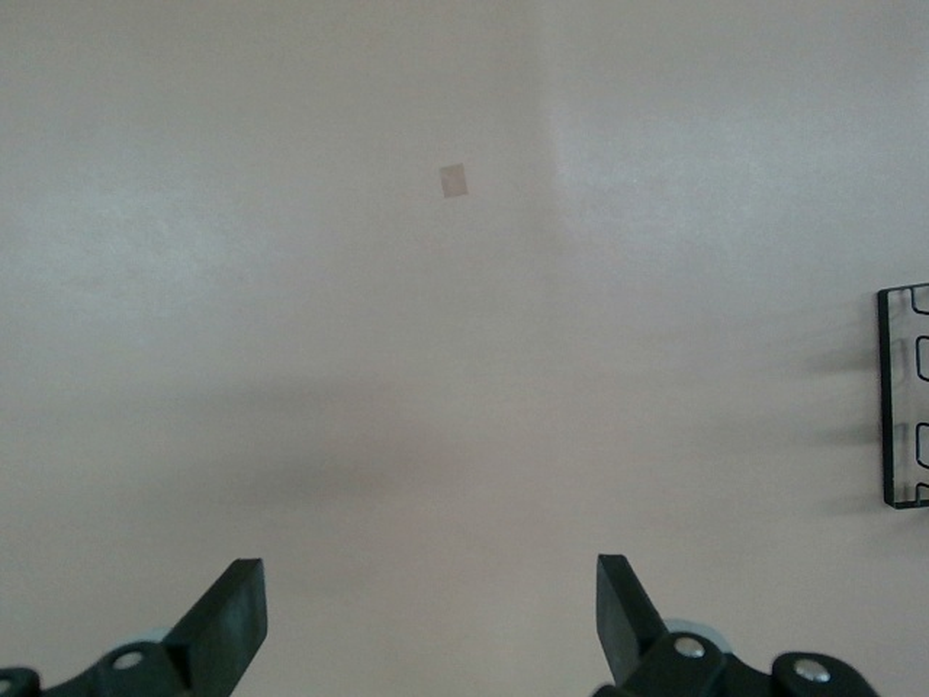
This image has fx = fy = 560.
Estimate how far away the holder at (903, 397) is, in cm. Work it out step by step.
Physical size ≈ 22.8 cm
Opposite edges: (902, 286), (902, 508)
Size in the image = 508 - 286 = 222 px
Distance = focal length * physical size / size in the image = 560 * 22.8 / 222 = 57.5 cm
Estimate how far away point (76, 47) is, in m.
0.543
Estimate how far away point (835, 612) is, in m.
0.596
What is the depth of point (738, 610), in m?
0.600
